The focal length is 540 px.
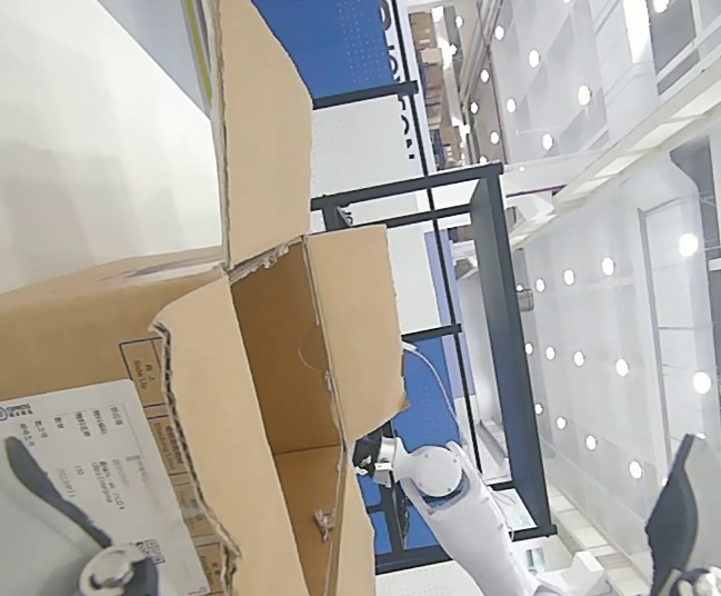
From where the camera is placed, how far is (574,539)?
6115 millimetres

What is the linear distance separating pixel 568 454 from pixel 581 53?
15.581ft

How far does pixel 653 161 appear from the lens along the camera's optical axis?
5481 mm

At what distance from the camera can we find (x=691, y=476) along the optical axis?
0.306ft

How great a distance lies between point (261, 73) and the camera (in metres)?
0.294

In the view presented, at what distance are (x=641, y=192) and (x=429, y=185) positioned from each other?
5432 millimetres

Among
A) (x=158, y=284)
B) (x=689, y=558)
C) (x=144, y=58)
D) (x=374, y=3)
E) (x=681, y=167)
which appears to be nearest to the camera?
(x=689, y=558)

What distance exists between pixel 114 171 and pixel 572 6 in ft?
21.422

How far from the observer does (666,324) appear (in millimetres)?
5384

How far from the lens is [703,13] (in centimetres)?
445.1

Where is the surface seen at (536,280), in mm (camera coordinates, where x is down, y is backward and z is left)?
(-260, -7367, -2419)

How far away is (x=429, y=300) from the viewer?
319.7 centimetres

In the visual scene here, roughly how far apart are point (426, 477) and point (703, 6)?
526.5 centimetres

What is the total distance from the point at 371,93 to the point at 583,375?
15.875ft

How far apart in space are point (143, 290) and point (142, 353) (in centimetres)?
2.8

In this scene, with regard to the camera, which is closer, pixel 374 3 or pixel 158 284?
pixel 158 284

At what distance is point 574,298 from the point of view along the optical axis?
265.09 inches

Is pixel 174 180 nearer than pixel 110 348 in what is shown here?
No

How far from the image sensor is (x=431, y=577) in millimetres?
3180

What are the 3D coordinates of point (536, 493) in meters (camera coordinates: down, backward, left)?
(0.435, -1.123, -0.397)

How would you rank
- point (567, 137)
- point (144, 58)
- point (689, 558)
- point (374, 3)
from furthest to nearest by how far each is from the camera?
point (567, 137)
point (374, 3)
point (144, 58)
point (689, 558)

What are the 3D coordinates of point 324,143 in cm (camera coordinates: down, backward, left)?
(-86.1, -332.5, 19.3)

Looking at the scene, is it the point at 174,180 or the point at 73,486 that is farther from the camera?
the point at 174,180
